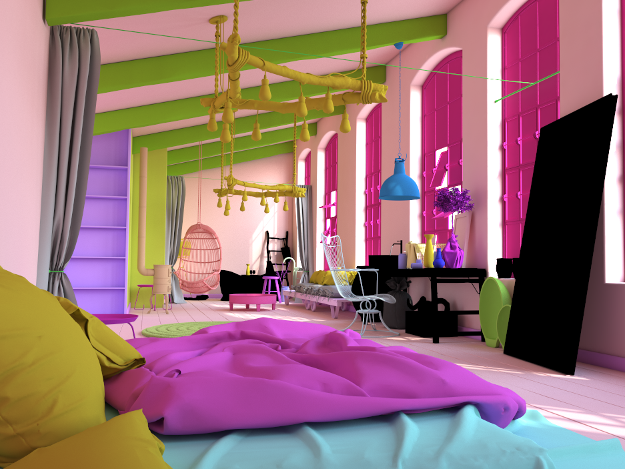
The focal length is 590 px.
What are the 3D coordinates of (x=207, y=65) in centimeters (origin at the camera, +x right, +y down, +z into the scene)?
(-121, -194, 684)

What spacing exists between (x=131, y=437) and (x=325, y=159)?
12161mm

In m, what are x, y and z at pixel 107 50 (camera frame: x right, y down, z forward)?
(-2.12, -1.90, 6.16)

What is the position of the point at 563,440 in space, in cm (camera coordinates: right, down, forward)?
(119, 97, 277)

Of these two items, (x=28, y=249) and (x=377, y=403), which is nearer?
(x=377, y=403)

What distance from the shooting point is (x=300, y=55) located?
23.4 ft

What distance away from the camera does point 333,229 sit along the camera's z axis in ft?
42.1

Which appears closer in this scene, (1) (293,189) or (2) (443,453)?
(2) (443,453)

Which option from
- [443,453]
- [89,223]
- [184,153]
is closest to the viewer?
[443,453]

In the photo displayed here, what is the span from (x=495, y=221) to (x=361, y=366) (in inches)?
187

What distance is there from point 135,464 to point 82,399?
421 mm

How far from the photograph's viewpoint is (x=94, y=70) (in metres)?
4.89

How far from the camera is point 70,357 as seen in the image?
188 centimetres

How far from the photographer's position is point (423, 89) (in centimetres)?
878

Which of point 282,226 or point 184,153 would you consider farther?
point 282,226

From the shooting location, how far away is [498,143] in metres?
6.76

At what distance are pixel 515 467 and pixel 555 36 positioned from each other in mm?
5185

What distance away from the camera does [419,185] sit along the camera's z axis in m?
8.73

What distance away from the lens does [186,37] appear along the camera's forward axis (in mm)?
6321

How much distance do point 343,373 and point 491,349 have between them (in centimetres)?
389

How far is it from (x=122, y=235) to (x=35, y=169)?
17.1 feet

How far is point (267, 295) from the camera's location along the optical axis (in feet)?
37.4

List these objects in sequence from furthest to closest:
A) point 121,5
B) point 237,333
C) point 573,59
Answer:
point 573,59
point 121,5
point 237,333
